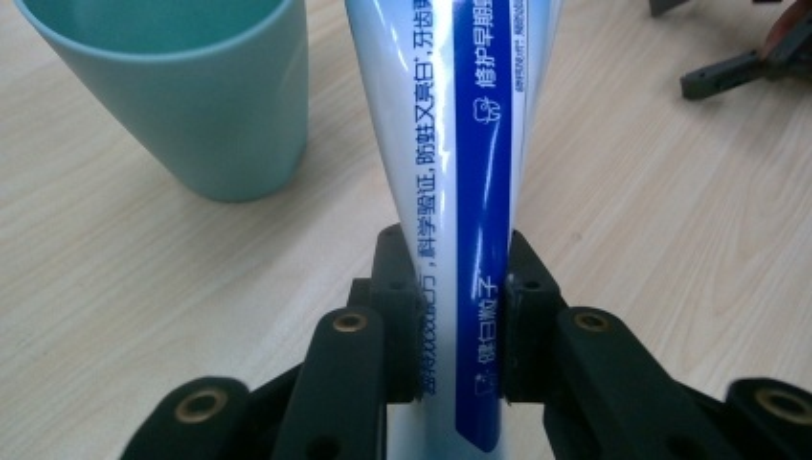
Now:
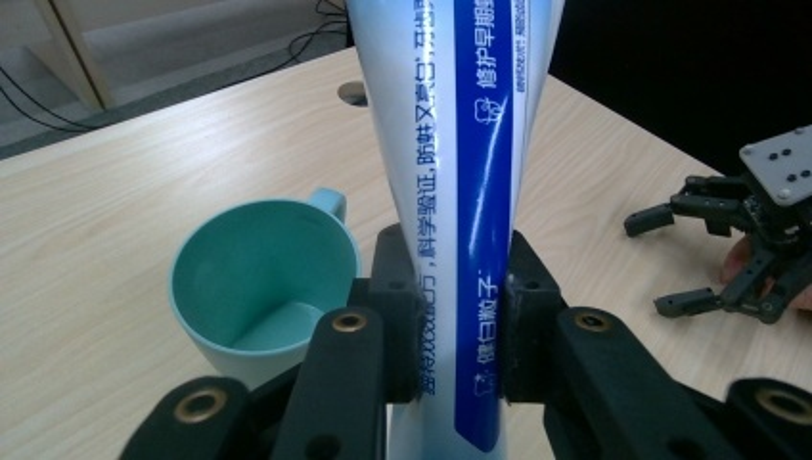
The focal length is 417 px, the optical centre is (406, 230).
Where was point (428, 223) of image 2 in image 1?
moved
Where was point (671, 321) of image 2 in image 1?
[697, 105]
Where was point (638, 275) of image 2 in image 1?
[661, 56]
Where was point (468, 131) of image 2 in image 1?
moved
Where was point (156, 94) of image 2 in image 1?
out of view
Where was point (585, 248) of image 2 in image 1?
[598, 27]
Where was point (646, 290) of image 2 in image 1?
[669, 72]
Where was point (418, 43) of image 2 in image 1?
moved
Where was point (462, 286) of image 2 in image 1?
moved
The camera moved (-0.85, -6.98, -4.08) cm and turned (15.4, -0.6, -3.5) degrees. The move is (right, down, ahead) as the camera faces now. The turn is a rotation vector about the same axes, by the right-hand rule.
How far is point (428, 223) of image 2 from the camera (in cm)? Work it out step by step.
Same point in image 1: it moved, so can't triangulate
Depth by eye ≈ 8.1 cm
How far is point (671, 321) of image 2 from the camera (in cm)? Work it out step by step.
Same point in image 1: (697, 105)
Lens distortion: small
With the camera's turn undone = (697, 105) rotated by (-15.4, 0.6, 3.5) degrees = (696, 237)
Parallax in y = 237 − 321 = -84 px
Pixels from centre = 237 − 230 = 7 px
Depth = (focal length × move down − pixels from centre × move ahead) ÷ parallax = (417 × (-6.98) − 7 × (-4.08)) ÷ (-84) = (-2910.66 − (-28.56)) ÷ (-84) = -2882.1 ÷ (-84) = 34.3 cm
